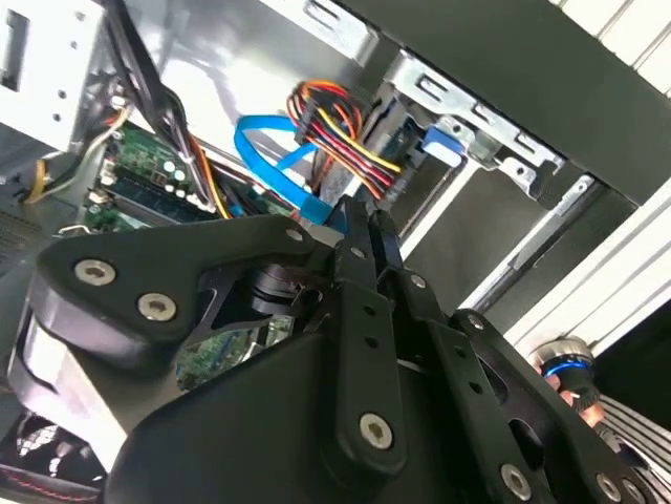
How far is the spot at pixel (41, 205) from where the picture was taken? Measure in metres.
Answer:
0.338 metres
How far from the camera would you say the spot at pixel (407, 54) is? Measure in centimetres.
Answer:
14.8 centimetres
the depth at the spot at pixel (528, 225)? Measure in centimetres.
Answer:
19.5 centimetres
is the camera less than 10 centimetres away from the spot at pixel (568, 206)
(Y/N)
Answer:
N
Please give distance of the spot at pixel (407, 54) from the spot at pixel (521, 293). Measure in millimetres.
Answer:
122 millimetres
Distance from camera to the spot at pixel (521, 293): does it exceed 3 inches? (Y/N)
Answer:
Y
